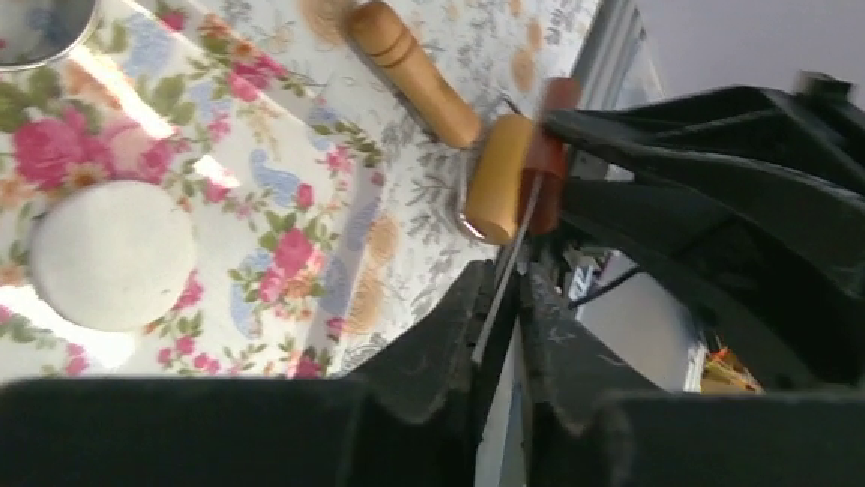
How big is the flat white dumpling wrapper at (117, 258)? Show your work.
True size ≈ 6.2 cm
Endpoints: (62, 203), (169, 310)
Size in the image = √((169 − 62)² + (310 − 203)²) = 151 px
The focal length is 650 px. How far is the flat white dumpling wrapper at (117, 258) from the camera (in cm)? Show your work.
Depth = focal length × true size ÷ size in the image = 650 × 6.2 ÷ 151 = 26.7 cm
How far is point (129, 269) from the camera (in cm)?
26.1
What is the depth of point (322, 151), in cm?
35.8
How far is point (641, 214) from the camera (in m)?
0.228
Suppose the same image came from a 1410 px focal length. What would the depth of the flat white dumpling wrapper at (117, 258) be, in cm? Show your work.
Depth = focal length × true size ÷ size in the image = 1410 × 6.2 ÷ 151 = 57.9 cm
